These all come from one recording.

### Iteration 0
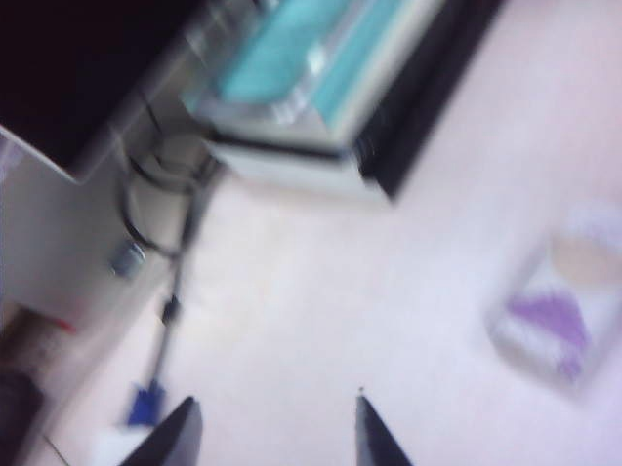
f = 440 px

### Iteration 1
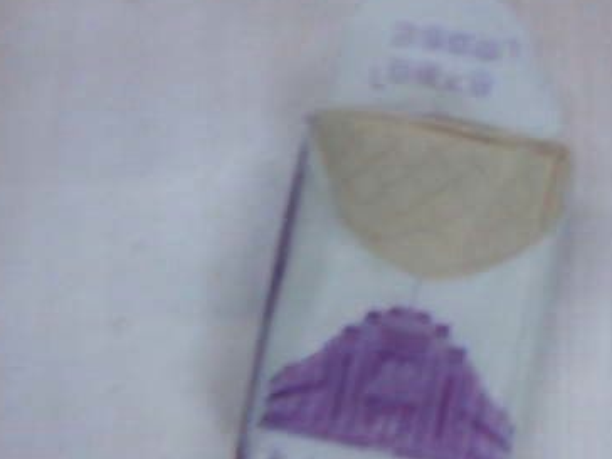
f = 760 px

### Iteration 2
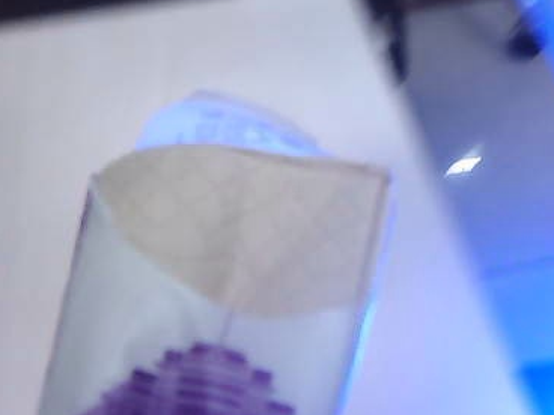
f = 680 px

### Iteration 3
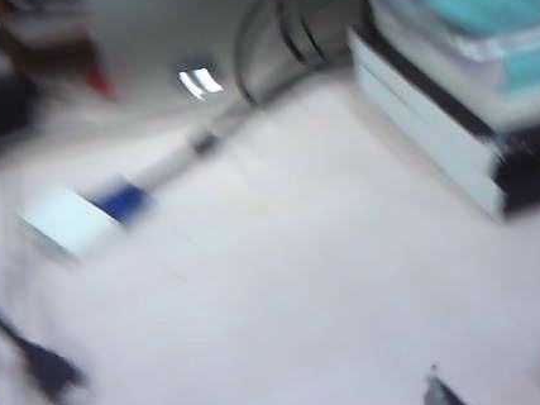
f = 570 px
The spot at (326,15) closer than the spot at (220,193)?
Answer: no
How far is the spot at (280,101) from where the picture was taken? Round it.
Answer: roughly 0.53 meters
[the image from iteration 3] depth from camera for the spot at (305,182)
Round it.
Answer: roughly 0.44 meters
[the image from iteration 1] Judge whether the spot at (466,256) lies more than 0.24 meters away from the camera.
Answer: no
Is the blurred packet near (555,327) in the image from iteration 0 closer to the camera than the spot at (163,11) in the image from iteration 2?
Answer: yes
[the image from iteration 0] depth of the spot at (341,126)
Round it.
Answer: roughly 0.36 meters
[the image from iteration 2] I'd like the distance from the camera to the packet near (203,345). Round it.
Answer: roughly 0.08 meters
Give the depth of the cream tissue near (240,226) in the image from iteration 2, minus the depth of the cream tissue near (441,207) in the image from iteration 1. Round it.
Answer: -0.05 meters
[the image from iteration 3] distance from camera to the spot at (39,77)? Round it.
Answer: roughly 0.56 meters
